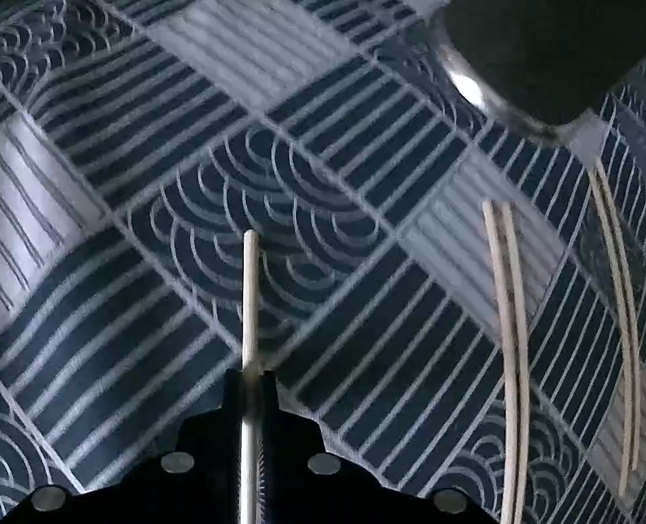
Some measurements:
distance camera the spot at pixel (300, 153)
0.164 m or so.
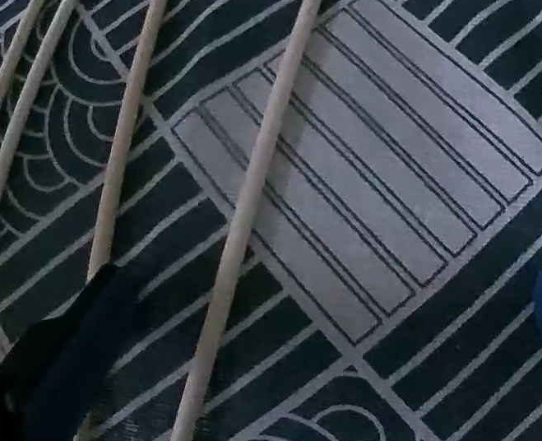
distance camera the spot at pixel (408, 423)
0.109 m or so.
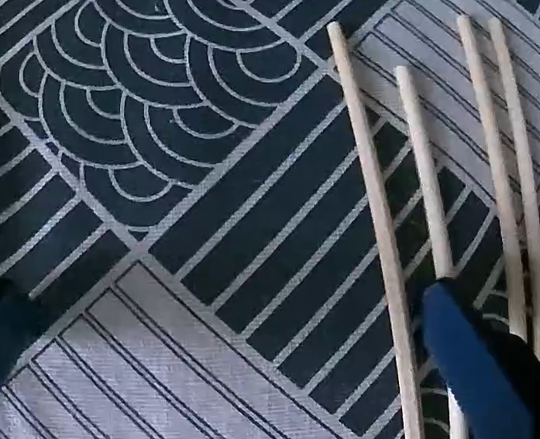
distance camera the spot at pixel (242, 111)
0.130 m or so.
